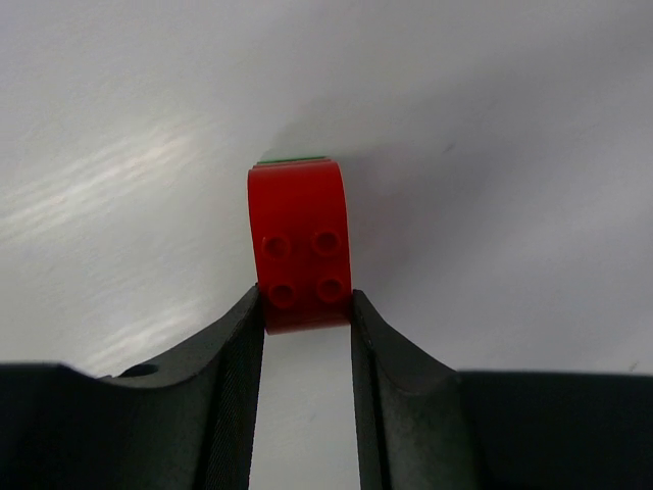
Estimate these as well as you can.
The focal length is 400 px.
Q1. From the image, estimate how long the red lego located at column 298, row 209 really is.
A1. Best guess, 5.8 cm.

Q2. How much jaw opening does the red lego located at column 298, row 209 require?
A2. My estimate is 3.1 cm.

